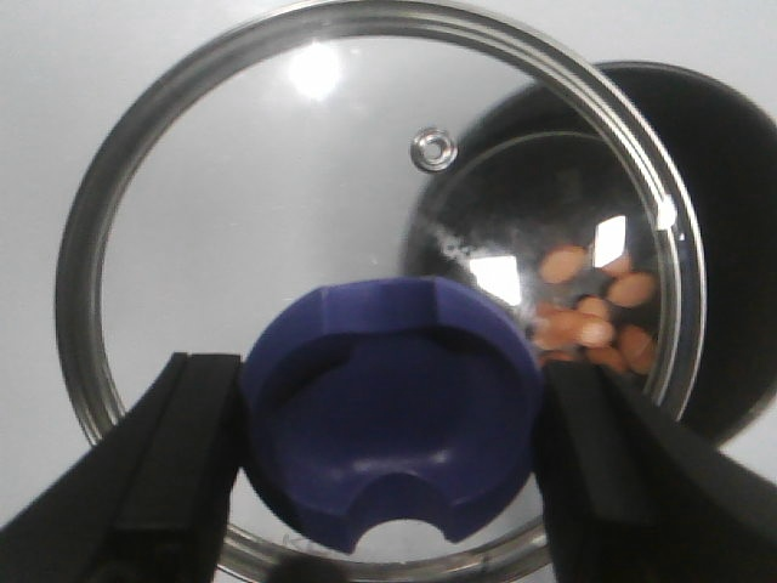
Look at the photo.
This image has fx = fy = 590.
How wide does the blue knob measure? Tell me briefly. Something like 1.9 inches.
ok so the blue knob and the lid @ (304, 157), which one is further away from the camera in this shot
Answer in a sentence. The lid sits farther back.
